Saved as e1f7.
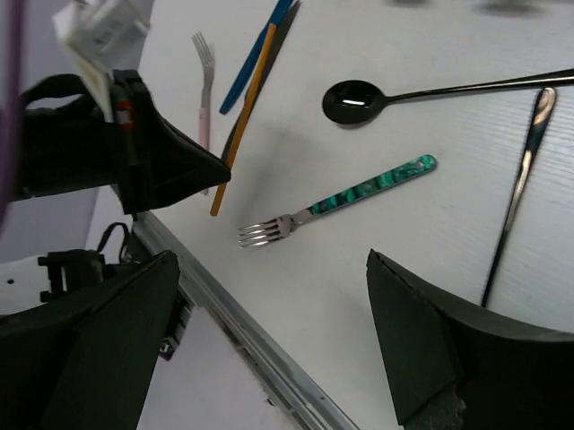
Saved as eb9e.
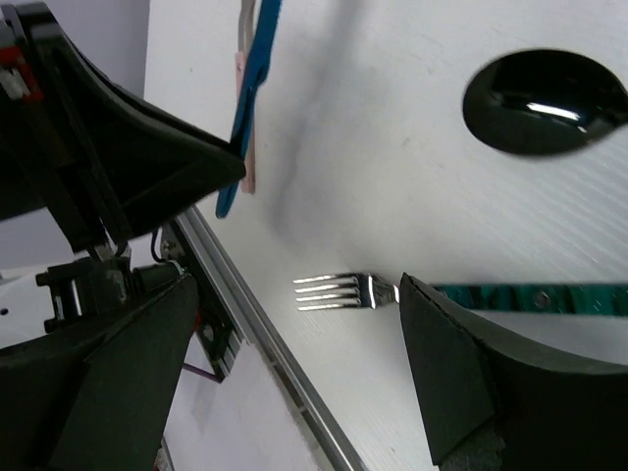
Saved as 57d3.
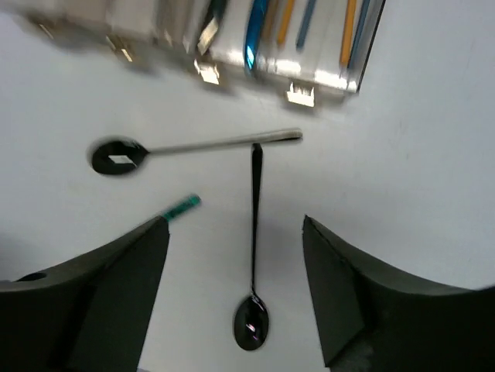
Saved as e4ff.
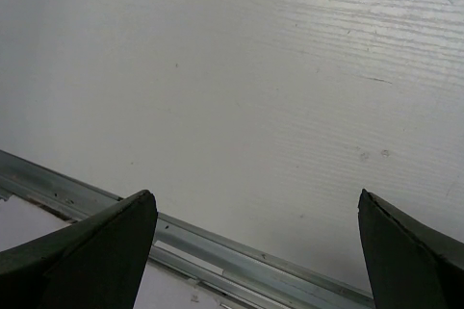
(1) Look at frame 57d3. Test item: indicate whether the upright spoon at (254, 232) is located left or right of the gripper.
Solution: Right.
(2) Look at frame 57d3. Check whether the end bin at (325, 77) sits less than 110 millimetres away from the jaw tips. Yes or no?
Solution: No.
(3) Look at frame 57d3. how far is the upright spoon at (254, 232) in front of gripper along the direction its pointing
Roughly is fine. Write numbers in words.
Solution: Eighty millimetres.
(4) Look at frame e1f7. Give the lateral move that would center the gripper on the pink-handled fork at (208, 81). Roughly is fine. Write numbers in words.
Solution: Left: one hundred four millimetres.
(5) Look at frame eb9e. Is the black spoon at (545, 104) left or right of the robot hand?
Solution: Right.
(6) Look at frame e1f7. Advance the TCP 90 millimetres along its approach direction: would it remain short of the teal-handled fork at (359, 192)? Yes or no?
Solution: Yes.
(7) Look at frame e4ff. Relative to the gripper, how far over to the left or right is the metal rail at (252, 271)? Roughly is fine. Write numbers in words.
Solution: Left: eleven millimetres.
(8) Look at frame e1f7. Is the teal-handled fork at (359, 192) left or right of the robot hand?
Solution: Right.
